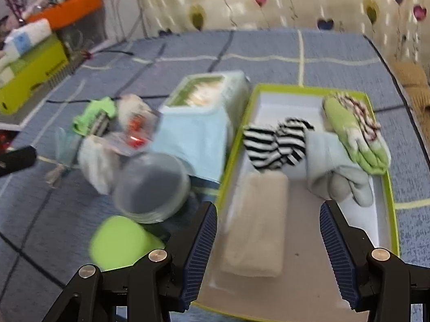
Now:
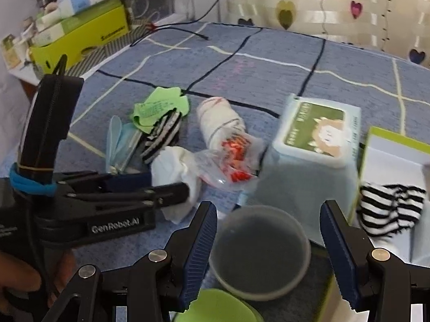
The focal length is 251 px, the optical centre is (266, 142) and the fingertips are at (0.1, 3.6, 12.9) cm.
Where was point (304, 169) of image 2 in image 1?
[183, 121]
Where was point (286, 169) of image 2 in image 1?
[170, 126]
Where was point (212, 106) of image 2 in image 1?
[127, 101]
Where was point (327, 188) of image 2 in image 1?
[203, 131]
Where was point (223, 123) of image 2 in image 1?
[129, 110]
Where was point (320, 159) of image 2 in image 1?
[193, 110]
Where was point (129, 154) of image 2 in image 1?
[73, 154]
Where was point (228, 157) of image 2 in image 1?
[130, 131]
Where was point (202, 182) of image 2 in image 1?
[118, 155]
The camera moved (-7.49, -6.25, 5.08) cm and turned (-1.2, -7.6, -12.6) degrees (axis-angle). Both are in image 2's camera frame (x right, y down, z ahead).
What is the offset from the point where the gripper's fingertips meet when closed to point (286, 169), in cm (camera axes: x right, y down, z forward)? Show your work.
In image 1: (170, 126)
Lens distortion: too large to triangulate
Estimated depth ≈ 19.8 cm
Right of the camera = (x − centre x) × depth ÷ focal length = (286 − 266) × 19.8 ÷ 251 = 1.6 cm
Down from the camera = (y − centre y) × depth ÷ focal length = (169 − 142) × 19.8 ÷ 251 = 2.1 cm
Offset = (right, down, depth) − fingertips = (1.6, 2.1, 19.8) − (0.1, 3.6, 12.9) = (1.5, -1.5, 6.9) cm
Would the fingertips close on that exact spot? no
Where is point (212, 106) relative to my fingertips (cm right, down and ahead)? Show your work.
In image 1: (127, 101)
Lens distortion: too large to triangulate
Estimated depth ≈ 29.3 cm
Right of the camera = (x − centre x) × depth ÷ focal length = (212 − 266) × 29.3 ÷ 251 = -6.3 cm
Down from the camera = (y − centre y) × depth ÷ focal length = (106 − 142) × 29.3 ÷ 251 = -4.2 cm
Offset = (right, down, depth) − fingertips = (-6.3, -4.2, 29.3) − (0.1, 3.6, 12.9) = (-6.4, -7.8, 16.4) cm
Would the fingertips close on that exact spot? no
